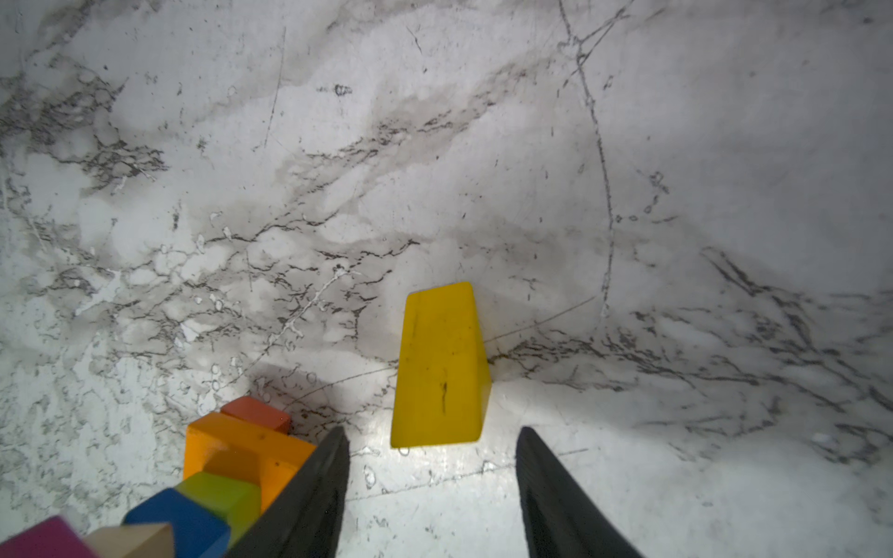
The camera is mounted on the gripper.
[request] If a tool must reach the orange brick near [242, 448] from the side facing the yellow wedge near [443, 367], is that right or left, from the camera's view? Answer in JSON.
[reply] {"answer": "right"}
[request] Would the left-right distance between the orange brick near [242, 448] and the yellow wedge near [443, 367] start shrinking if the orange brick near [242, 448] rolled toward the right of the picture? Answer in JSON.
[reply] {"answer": "yes"}
